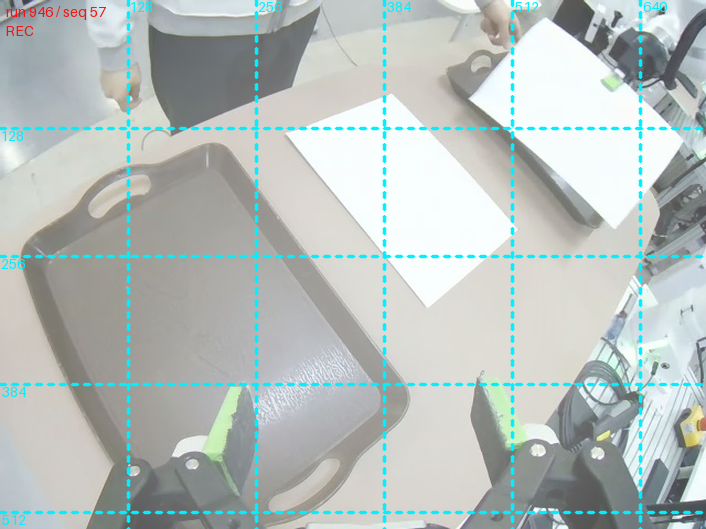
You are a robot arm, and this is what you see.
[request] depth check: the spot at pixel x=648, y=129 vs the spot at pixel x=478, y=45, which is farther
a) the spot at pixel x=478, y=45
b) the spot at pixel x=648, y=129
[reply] a)
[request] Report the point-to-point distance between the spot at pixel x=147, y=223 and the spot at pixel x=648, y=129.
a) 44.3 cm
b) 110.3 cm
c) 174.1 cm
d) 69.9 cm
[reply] d)
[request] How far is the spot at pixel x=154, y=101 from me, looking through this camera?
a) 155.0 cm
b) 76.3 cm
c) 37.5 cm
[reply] a)
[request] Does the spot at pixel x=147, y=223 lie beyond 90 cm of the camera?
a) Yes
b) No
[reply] b)
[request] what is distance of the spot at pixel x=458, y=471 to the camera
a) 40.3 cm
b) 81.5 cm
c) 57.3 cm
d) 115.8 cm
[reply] a)
